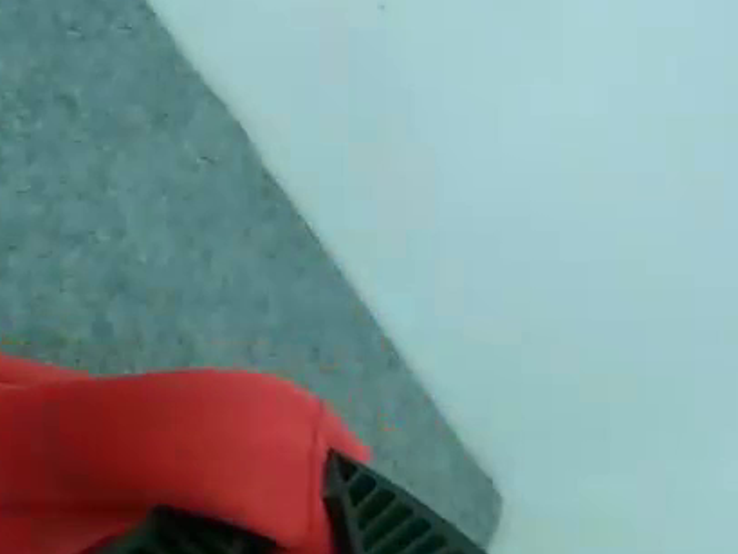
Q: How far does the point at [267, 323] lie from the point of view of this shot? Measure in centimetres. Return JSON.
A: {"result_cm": 52.1}
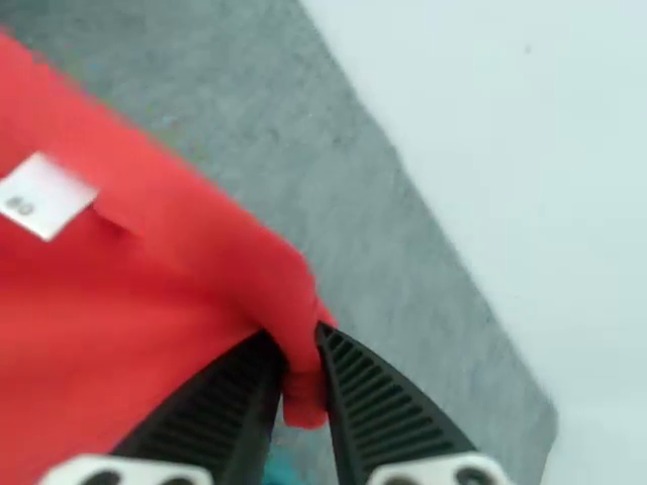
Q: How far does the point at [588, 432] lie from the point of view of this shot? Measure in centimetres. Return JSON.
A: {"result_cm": 51.3}
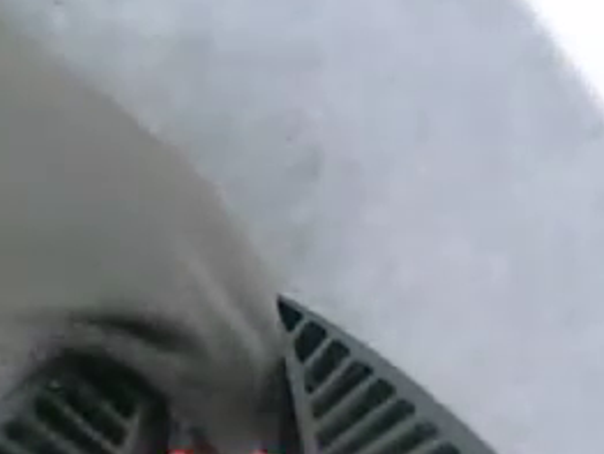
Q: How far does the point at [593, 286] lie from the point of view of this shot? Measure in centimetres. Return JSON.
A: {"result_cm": 54.8}
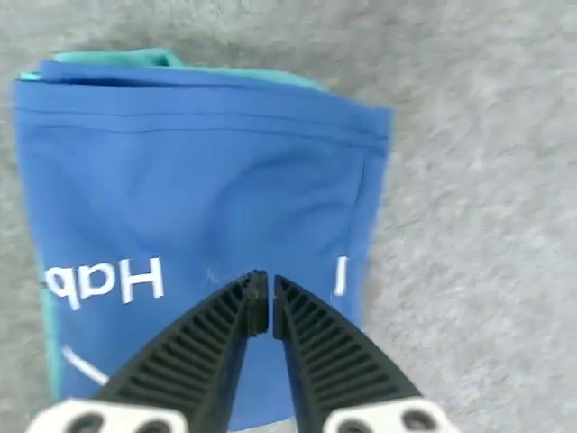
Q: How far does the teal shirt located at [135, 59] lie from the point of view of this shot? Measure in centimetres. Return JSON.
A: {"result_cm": 18.3}
